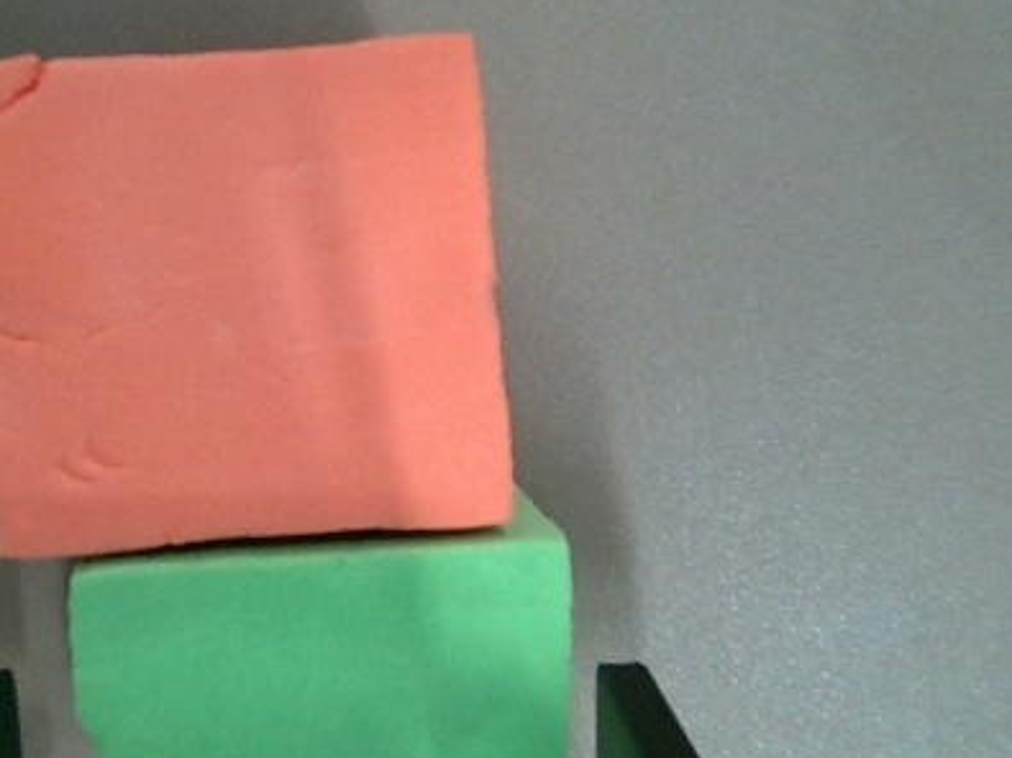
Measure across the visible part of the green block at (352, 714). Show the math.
True size ≈ 5.6 cm
Opposite edges: (80, 714), (567, 714)
Size in the image = 567 - 80 = 487 px
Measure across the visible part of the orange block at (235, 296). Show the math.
True size ≈ 5.5 cm
Opposite edges: (218, 55), (253, 533)
Size in the image = sqrt((253 - 218)^2 + (533 - 55)^2) = 479 px
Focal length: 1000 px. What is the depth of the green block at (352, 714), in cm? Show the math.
Depth = focal length * true size / size in the image = 1000 * 5.6 / 487 = 11.5 cm
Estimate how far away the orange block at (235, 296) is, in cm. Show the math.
Depth = focal length * true size / size in the image = 1000 * 5.5 / 479 = 11.5 cm
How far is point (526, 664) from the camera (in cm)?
11.3
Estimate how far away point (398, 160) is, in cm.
11.4
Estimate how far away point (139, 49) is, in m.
0.179
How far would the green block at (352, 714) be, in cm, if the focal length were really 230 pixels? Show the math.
Depth = focal length * true size / size in the image = 230 * 5.6 / 487 = 2.6 cm
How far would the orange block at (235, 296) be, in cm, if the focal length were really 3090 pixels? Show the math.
Depth = focal length * true size / size in the image = 3090 * 5.5 / 479 = 35.5 cm
